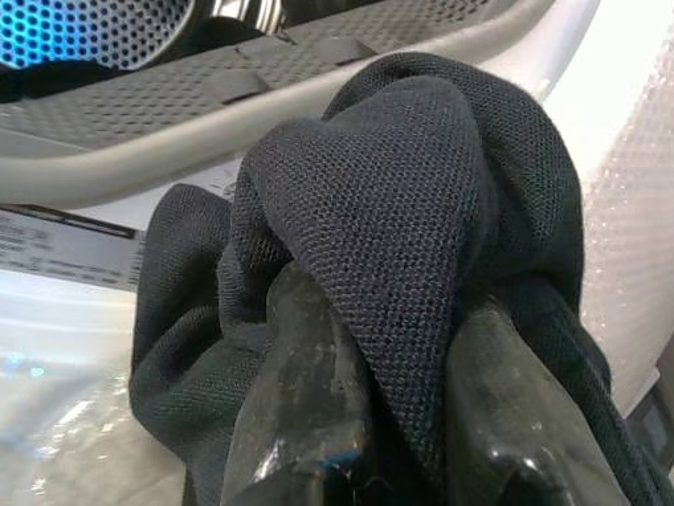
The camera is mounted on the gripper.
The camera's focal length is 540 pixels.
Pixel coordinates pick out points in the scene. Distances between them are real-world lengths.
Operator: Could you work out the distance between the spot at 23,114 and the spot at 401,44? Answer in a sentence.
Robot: I get 16 cm.
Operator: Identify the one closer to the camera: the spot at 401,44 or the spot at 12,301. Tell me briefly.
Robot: Going with the spot at 12,301.
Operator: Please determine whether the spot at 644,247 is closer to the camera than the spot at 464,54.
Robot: no
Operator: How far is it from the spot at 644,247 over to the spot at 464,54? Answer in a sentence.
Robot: That's roughly 16 cm.
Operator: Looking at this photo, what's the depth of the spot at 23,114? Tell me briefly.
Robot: 19 cm from the camera.
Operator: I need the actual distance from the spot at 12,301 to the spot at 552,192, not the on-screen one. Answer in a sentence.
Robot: The distance is about 16 cm.
